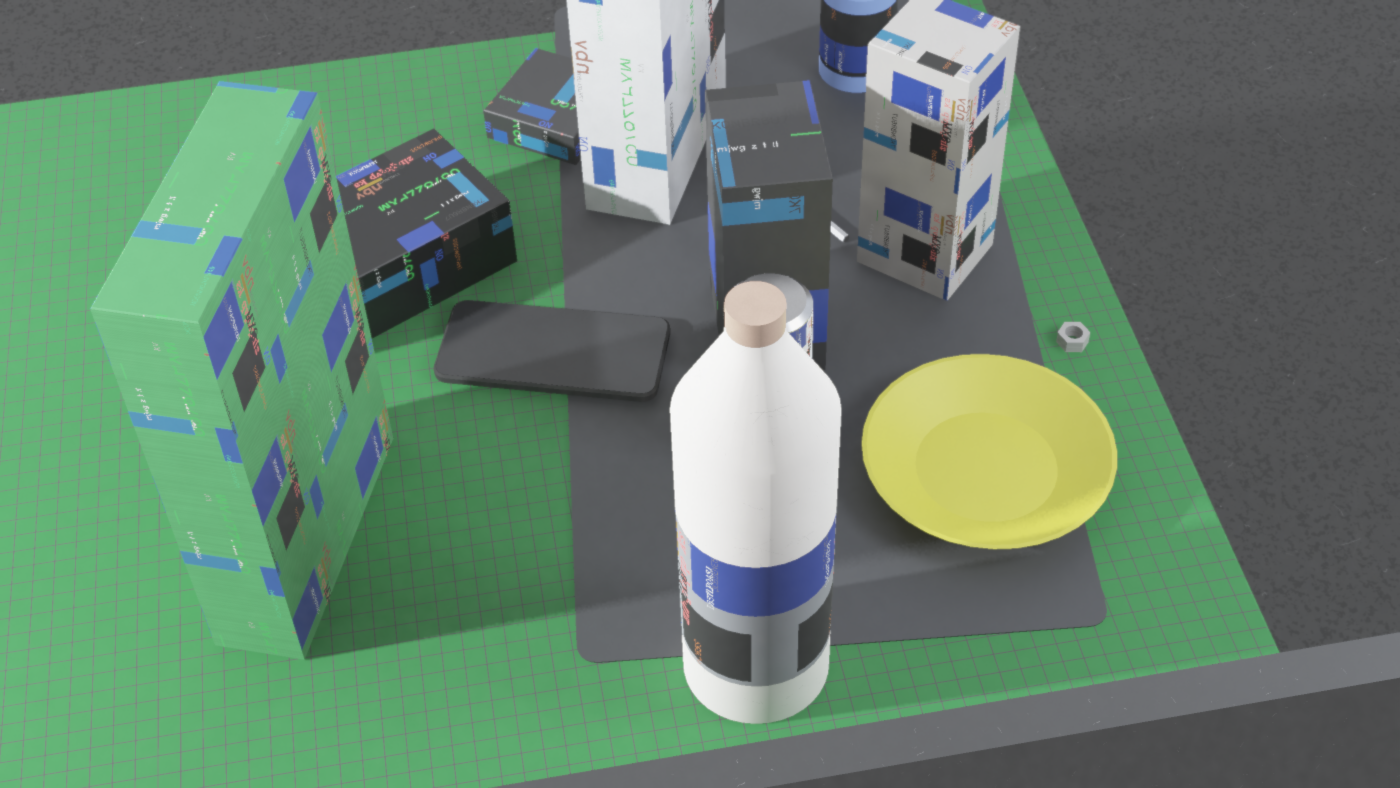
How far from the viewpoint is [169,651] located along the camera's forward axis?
1.19m

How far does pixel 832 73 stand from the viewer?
59.85 inches

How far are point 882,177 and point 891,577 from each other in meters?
0.29

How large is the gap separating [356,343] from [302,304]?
4.08 inches

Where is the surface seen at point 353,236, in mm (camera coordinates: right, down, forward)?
(-240, -109, 1341)

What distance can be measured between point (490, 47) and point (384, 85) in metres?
0.09

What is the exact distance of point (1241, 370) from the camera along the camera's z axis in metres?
2.15

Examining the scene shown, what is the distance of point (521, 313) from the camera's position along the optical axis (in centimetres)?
136.1

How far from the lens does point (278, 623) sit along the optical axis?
115.7 centimetres

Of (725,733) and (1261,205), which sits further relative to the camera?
(1261,205)

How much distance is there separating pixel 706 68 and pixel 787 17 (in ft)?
0.56

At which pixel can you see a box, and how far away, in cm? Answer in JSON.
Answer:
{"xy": [538, 108], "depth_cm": 147.6}

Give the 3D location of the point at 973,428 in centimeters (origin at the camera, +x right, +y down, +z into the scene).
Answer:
(18.2, 2.3, 128.7)

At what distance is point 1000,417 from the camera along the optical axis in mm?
1293

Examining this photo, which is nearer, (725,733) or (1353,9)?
(725,733)

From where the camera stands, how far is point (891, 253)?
4.498 ft

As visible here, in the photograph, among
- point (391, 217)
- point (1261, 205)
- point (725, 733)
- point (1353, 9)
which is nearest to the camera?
point (725, 733)

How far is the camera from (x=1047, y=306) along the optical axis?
1.37m
